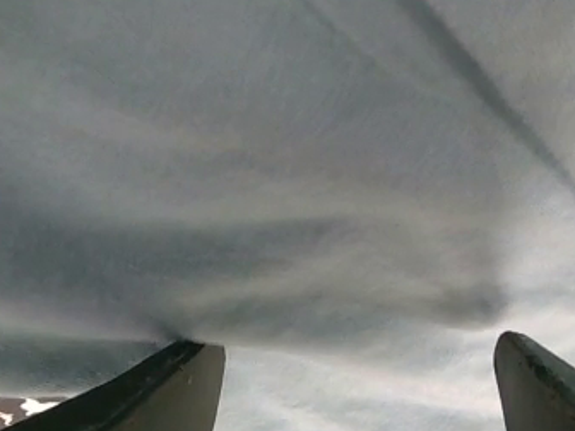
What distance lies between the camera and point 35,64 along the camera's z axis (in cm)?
9.0

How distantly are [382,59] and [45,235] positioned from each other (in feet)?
0.20

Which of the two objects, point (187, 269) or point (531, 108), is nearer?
point (531, 108)

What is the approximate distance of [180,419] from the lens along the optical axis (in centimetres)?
11.7

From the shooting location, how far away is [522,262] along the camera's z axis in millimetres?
133

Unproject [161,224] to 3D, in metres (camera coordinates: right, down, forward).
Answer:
(-0.021, 0.002, 0.114)

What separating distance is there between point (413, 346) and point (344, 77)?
0.08 meters

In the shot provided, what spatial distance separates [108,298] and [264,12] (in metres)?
0.07

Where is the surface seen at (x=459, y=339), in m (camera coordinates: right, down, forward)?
(0.040, 0.029, 0.150)

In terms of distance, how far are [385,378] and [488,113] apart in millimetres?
82

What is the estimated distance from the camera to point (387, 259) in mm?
127

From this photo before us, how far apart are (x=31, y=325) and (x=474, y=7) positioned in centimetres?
9.7

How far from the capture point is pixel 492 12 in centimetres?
8.8

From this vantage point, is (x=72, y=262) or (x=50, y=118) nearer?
(x=50, y=118)

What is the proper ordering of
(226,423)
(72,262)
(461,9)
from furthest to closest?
(226,423), (72,262), (461,9)

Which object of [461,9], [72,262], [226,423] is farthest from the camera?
[226,423]

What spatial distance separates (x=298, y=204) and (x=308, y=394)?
70 millimetres

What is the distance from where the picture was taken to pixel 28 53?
0.292 feet

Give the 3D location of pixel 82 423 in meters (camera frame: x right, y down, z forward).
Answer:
(-0.027, 0.028, 0.090)

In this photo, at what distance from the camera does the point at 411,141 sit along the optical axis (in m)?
0.10

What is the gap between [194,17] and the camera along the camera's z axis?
0.09 meters

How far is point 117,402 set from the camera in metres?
0.10

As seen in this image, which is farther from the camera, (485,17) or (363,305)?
(363,305)
